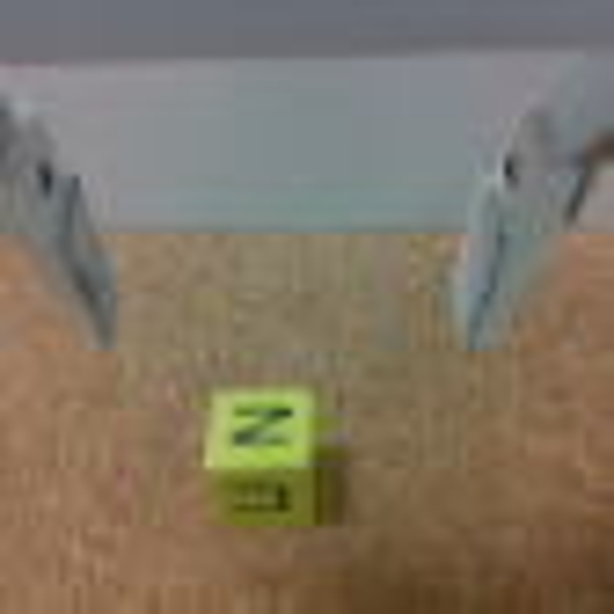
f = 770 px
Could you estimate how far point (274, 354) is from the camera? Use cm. Around 33.6 centimeters.
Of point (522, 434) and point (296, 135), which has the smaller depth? Point (522, 434) is nearer the lens.
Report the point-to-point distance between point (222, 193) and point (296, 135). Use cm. Somewhere around 5.1 centimeters.
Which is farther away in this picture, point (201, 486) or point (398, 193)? Point (398, 193) is deeper.
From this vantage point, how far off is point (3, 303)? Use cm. About 37.2 centimeters.
